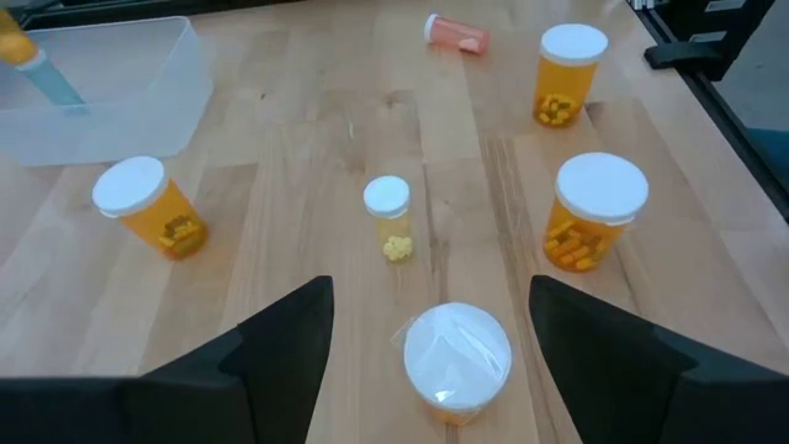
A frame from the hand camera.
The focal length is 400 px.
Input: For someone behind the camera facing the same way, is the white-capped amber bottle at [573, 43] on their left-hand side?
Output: No.
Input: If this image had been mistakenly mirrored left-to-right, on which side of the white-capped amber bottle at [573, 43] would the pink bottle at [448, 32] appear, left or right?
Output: Right.
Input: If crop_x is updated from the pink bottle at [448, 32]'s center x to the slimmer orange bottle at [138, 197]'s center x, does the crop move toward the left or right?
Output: Left.
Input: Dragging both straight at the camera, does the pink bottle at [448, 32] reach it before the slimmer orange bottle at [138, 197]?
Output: No.
